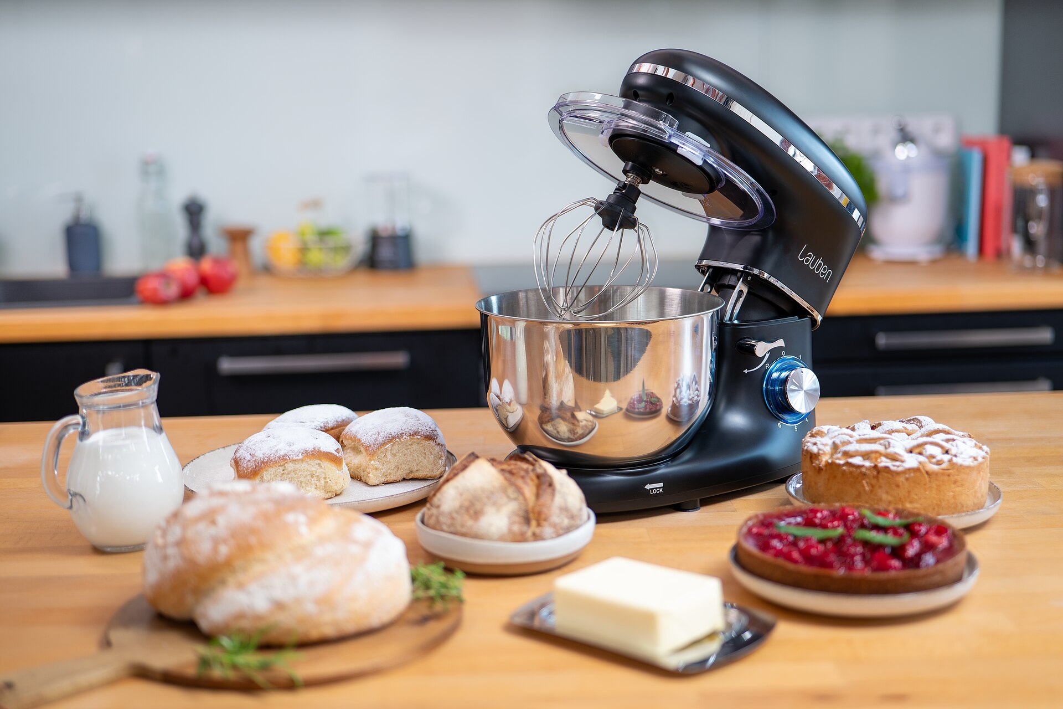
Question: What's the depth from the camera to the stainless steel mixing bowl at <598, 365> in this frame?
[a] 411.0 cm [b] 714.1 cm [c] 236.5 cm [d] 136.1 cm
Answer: d

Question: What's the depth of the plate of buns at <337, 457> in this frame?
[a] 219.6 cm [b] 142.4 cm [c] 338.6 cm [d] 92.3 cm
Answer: b

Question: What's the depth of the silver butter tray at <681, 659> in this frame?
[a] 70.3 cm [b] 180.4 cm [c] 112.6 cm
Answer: c

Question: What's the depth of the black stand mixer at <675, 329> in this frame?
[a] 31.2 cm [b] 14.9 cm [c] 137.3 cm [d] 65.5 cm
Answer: c

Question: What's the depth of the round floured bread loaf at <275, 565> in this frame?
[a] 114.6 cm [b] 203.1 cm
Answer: a

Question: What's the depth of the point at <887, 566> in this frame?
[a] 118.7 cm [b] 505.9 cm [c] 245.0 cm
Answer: a

